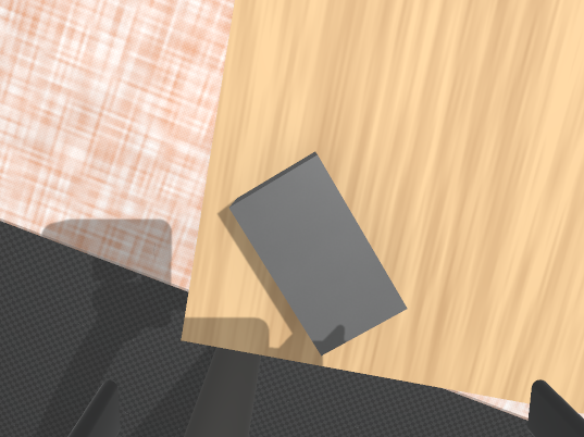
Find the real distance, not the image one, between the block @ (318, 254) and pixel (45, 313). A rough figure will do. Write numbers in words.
one hundred one centimetres
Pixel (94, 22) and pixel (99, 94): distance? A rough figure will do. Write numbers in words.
three centimetres
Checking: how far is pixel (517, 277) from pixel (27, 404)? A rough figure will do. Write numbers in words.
one hundred fourteen centimetres
